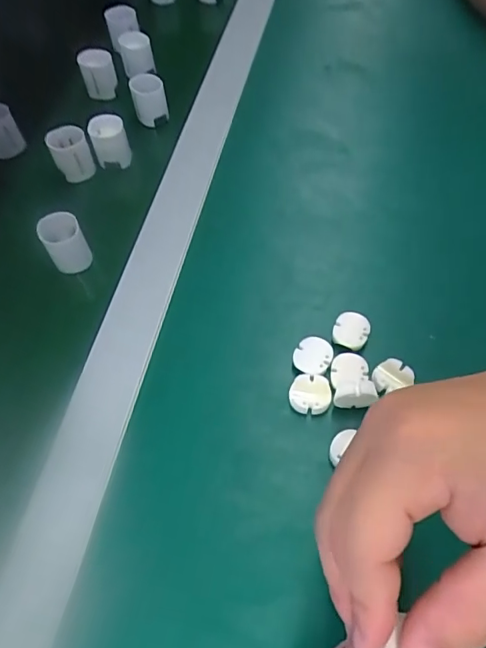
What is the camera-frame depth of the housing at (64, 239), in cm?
37.7
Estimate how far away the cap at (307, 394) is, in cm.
33.6
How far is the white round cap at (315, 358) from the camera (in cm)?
35.0
